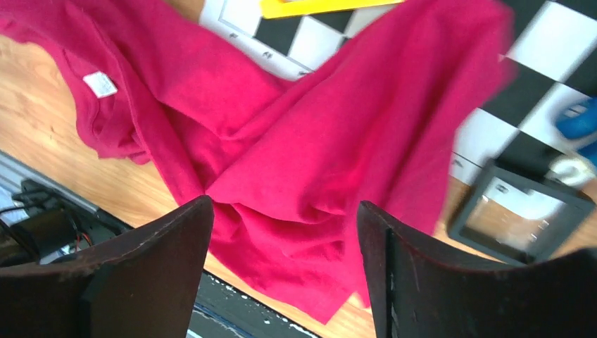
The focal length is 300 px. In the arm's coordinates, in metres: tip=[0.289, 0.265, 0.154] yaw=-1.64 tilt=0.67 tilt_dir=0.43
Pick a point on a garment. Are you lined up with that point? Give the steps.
Garment: pixel (322, 142)
Going straight down, the gripper lands at: (335, 152)
Offset right in the picture ≈ -0.011 m
Offset up in the picture ≈ 0.008 m
Picture right, in the arm's axes = (cos(yaw), sin(yaw)) = (cos(-1.64), sin(-1.64)) = (-0.069, -0.998)
Picture up, in the arm's axes = (-sin(yaw), cos(yaw)) = (0.998, -0.069)
Move = offset right × picture right + offset up × picture up = -0.011 × (-0.069, -0.998) + 0.008 × (0.998, -0.069) = (0.009, 0.010) m
Target = tip + move = (0.289, 0.265) + (0.009, 0.010) = (0.298, 0.275) m
Distance to move = √(0.009² + 0.010²) = 0.013 m
Lined up (within 0.02 m)? 0.013 < 0.02, so yes
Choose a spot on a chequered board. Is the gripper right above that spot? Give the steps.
Chequered board: pixel (508, 132)
Going straight down, the gripper lands at: (335, 152)
Offset right in the picture ≈ 0.123 m
Offset up in the picture ≈ 0.019 m
Picture right, in the arm's axes = (cos(yaw), sin(yaw)) = (cos(-1.64), sin(-1.64)) = (-0.069, -0.998)
Picture up, in the arm's axes = (-sin(yaw), cos(yaw)) = (0.998, -0.069)
Move = offset right × picture right + offset up × picture up = 0.123 × (-0.069, -0.998) + 0.019 × (0.998, -0.069) = (0.010, -0.124) m
Target = tip + move = (0.289, 0.265) + (0.010, -0.124) = (0.299, 0.141) m
Distance to move = √(0.010² + (-0.124)²) = 0.124 m
Lined up (within 0.02 m)? 0.124 ≥ 0.02, so no
